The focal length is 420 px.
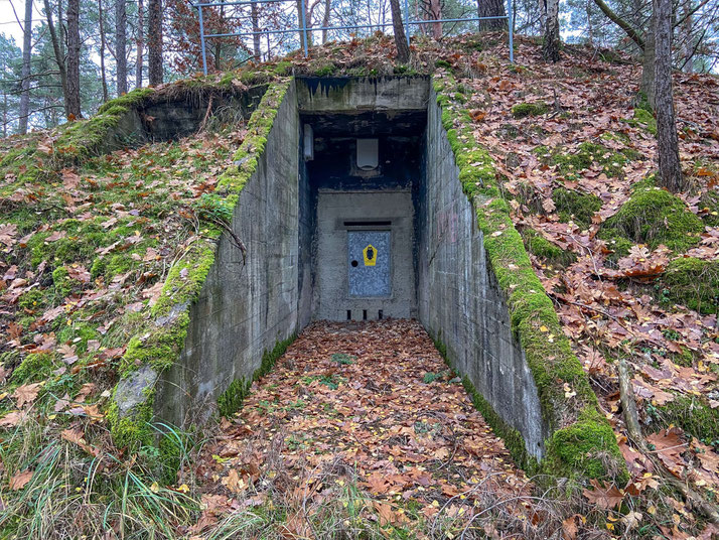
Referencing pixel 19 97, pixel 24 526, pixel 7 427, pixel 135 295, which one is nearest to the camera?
pixel 24 526

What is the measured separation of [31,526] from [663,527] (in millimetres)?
3527

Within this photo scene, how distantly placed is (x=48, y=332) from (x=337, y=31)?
16.3 m

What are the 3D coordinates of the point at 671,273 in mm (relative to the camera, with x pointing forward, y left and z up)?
(4031, -3000, -34)

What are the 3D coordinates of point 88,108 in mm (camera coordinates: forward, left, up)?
(22172, 14370, 8558)

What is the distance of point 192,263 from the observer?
396cm

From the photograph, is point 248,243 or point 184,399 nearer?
point 184,399

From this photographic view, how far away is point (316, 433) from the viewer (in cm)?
410

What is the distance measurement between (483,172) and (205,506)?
14.3ft

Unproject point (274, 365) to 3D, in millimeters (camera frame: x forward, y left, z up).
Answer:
(6422, 1305, -1459)

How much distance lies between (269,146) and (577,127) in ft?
15.8

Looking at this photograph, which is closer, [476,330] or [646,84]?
[476,330]

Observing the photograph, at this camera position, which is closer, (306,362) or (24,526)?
(24,526)

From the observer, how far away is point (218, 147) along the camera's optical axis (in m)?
7.09

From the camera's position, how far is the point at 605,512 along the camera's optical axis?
2391 millimetres

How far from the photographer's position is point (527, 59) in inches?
400

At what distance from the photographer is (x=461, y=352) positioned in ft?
17.7

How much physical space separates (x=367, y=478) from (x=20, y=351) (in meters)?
3.08

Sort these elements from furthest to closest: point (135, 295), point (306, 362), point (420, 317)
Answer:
point (420, 317), point (306, 362), point (135, 295)

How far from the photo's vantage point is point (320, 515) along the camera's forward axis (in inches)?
104

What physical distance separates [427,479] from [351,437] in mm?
956

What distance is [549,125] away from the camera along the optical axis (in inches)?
262

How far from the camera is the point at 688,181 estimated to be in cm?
498
